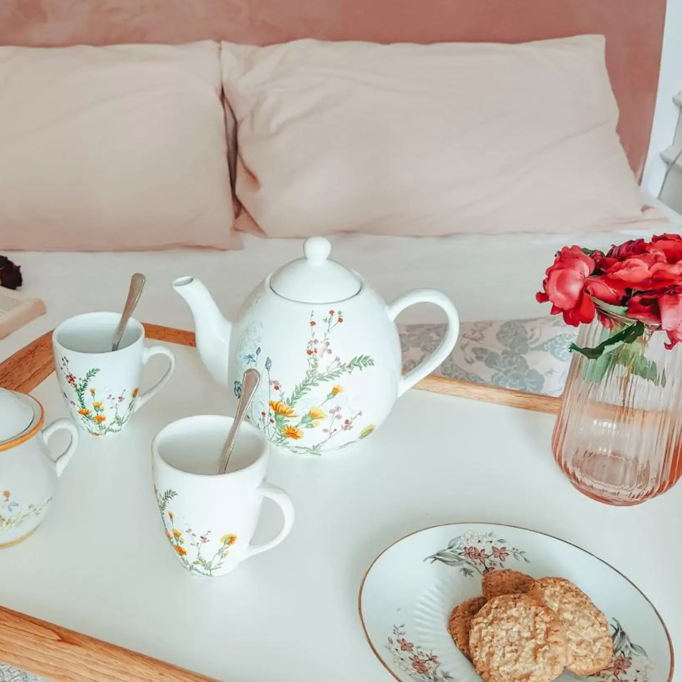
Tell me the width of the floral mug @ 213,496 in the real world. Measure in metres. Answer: About 0.110 m.
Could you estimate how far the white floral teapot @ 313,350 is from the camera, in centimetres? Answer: About 99.1 cm.
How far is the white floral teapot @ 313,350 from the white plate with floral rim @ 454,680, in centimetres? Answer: ~26.5 cm
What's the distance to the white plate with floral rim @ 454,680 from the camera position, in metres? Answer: 0.877 m, roughly.
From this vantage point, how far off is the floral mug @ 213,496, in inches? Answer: About 34.6 in.
